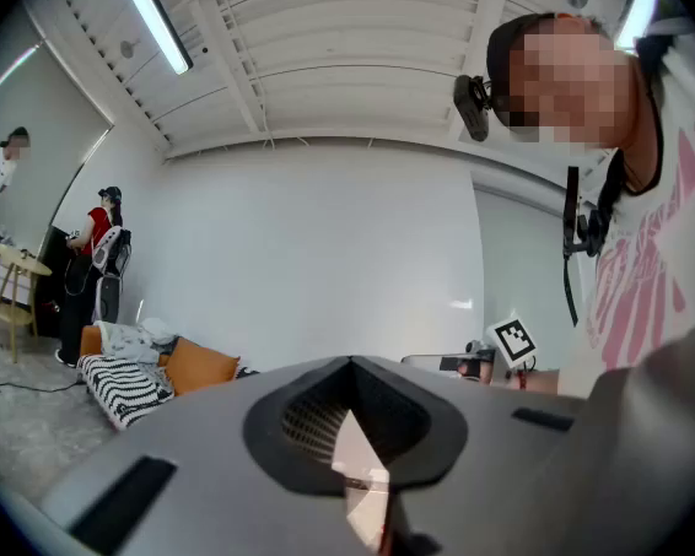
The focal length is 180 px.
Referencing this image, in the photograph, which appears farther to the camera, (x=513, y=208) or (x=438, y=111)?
(x=513, y=208)

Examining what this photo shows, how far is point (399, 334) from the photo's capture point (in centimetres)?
108.3

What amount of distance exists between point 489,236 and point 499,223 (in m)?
0.214

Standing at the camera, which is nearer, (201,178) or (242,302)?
(242,302)

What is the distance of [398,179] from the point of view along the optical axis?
1.400 metres

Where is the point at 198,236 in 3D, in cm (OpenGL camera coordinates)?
(-135.1, 36.1, -138.5)

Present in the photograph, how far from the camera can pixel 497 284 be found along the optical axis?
1.276m

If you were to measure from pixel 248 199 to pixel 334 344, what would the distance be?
4.614 feet

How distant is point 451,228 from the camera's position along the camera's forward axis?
4.111 ft

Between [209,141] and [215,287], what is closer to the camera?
[215,287]

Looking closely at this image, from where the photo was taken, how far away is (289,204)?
4.583 ft

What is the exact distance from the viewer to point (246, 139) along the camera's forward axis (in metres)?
1.525

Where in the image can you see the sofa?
[139, 378]

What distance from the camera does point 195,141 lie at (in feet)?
5.232

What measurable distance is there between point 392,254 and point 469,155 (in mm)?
1453

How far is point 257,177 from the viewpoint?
1521 mm

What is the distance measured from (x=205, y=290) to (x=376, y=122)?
2059 millimetres

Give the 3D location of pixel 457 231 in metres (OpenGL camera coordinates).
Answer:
(0.828, 0.344, -1.245)
